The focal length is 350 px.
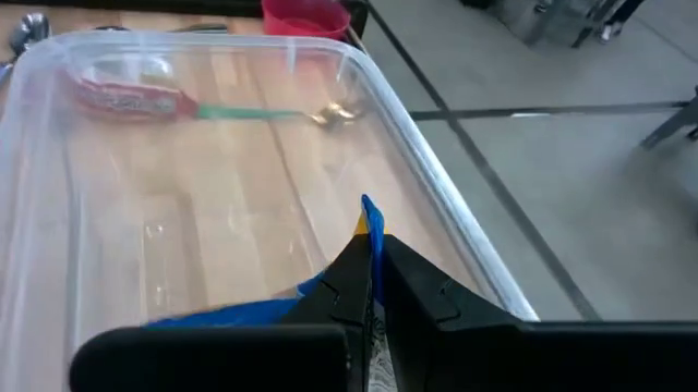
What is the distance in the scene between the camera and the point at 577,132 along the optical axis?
2207mm

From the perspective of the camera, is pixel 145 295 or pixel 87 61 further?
pixel 145 295

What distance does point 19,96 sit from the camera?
14.8cm

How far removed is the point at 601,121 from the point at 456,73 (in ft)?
3.445

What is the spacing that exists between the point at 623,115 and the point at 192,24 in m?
2.967

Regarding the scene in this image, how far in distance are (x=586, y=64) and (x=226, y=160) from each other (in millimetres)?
3382

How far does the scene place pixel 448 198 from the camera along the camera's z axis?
0.586 ft

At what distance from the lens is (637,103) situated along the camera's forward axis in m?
2.652

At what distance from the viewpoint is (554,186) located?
6.033 feet

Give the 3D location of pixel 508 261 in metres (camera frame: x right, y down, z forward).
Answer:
(0.674, 0.275, 1.477)

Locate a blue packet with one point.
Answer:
[374, 221]

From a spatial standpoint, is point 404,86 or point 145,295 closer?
point 145,295

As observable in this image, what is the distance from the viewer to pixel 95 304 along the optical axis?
0.795 feet

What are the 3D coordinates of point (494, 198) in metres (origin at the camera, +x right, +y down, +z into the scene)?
(0.695, 0.013, 1.673)

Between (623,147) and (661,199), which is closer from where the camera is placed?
(661,199)

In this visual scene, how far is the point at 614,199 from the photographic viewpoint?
189.8cm

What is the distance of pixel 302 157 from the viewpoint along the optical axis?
36.7 centimetres

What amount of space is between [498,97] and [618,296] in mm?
1285
